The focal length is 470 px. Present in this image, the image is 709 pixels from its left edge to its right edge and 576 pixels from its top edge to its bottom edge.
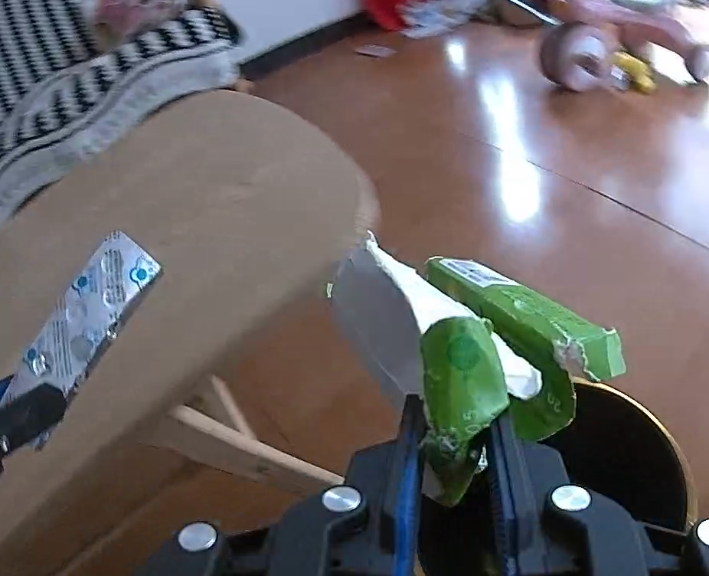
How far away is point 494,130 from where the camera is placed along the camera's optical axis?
3.828ft

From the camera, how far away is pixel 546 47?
45.30 inches

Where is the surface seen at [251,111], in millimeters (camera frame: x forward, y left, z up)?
(508, 126, 200)

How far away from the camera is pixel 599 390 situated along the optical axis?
0.36 m

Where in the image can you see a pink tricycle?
(615,32)

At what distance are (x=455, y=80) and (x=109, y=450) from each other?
1504mm

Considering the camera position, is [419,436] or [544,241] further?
[544,241]

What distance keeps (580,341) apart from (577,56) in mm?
1351

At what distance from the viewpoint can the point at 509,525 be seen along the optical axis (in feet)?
0.21

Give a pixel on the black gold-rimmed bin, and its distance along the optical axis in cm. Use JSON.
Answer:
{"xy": [637, 484], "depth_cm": 36.0}

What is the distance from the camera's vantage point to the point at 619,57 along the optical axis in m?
1.20

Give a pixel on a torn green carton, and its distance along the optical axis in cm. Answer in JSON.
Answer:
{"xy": [492, 353], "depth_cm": 10.1}

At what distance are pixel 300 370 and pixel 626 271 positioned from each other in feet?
2.00

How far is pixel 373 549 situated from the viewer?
0.07 m

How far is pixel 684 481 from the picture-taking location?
28.4 cm

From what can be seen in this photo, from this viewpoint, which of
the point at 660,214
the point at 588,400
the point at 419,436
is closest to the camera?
the point at 419,436

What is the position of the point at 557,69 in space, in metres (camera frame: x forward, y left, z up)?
(1.152, -0.555, 0.640)

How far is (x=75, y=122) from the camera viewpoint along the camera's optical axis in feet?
3.13

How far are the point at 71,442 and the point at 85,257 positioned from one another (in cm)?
20.5

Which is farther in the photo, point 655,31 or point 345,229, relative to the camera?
point 655,31

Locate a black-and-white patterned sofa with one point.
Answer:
[32, 100]
